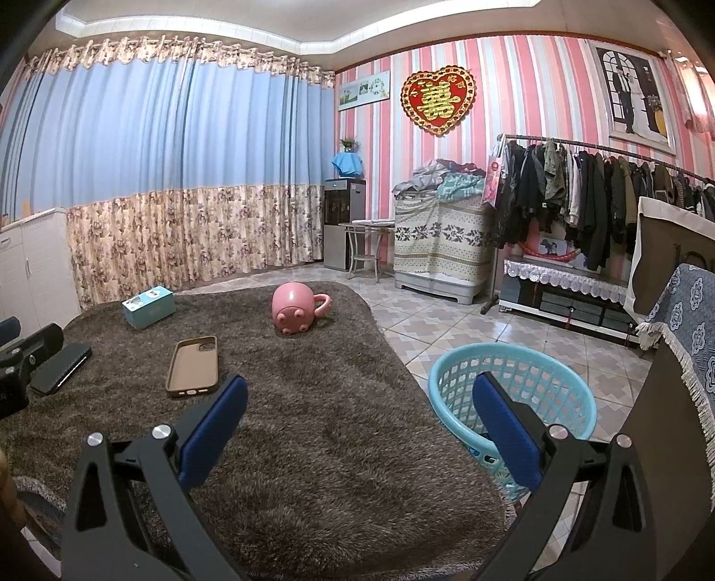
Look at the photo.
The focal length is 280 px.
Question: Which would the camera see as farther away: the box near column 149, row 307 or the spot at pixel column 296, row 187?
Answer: The spot at pixel column 296, row 187

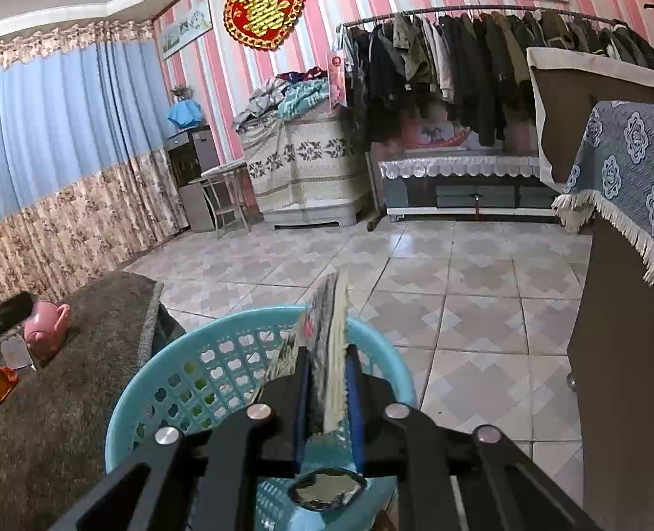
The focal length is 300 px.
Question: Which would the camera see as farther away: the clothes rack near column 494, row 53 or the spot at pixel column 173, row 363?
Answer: The clothes rack near column 494, row 53

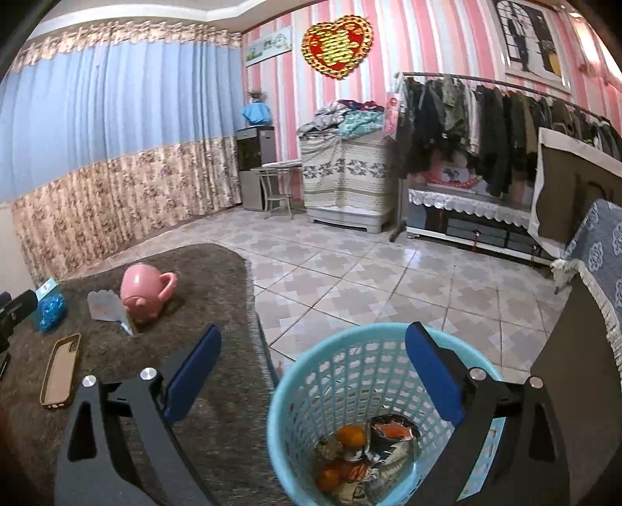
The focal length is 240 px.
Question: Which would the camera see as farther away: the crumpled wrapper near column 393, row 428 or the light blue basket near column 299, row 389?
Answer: The crumpled wrapper

